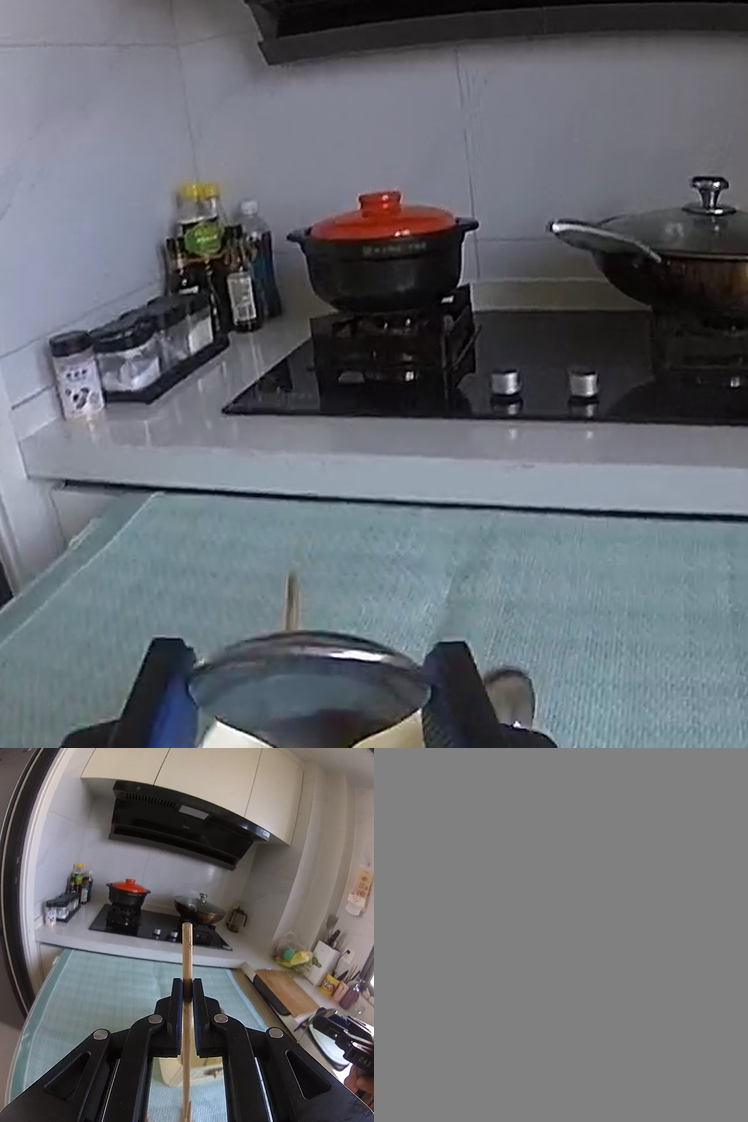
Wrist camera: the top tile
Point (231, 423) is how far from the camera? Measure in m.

0.916

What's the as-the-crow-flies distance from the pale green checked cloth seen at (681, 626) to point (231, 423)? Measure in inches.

21.7

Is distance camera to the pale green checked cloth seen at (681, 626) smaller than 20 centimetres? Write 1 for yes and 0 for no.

0

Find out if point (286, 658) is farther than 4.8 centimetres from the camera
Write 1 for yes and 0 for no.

1

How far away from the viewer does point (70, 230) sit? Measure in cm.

103.6

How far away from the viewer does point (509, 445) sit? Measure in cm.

77.9

